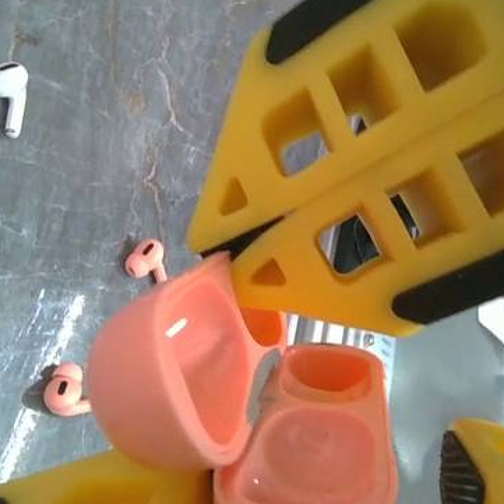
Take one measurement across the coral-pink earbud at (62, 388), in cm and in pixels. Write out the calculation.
Physical size ≈ 2.3 cm
Edge pixels: (58, 366), (69, 415)
Size in pixels = √((69 - 58)² + (415 - 366)²) = 50 px
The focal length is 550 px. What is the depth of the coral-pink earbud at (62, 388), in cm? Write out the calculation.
Depth = focal length · physical size / size in pixels = 550 · 2.3 / 50 = 25.3 cm
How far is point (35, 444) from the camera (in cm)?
24.2
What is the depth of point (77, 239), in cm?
27.5
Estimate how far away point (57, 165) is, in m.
0.272
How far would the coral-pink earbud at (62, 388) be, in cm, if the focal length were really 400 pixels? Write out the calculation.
Depth = focal length · physical size / size in pixels = 400 · 2.3 / 50 = 18.4 cm
